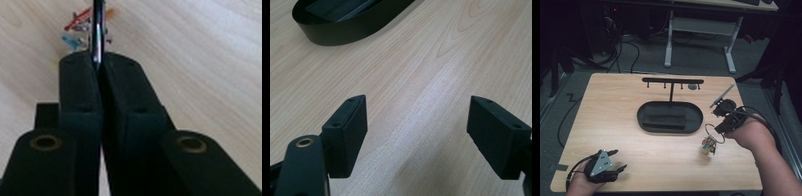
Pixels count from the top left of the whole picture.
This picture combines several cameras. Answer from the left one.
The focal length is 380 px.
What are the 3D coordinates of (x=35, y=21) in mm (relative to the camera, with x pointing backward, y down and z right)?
(-284, -60, -74)

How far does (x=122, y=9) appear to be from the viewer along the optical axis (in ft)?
0.979

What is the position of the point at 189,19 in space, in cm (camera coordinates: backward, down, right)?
(-31.3, -6.3, 4.6)

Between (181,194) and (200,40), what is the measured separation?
0.262 m

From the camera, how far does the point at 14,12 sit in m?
0.280

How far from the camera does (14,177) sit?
2.48 inches

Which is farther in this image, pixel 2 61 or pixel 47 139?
pixel 2 61

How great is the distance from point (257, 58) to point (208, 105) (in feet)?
0.183

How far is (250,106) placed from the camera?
33.7 cm

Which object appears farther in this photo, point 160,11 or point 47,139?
point 160,11

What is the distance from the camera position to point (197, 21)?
0.314 metres

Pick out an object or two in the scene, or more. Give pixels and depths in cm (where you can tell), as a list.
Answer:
- charm (80, 27): 29.1 cm
- ring (98, 1)

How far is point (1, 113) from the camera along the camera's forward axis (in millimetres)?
290

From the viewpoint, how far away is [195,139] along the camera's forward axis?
8.0cm

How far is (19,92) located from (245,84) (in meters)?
0.186

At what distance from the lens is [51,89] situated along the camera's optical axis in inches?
11.66
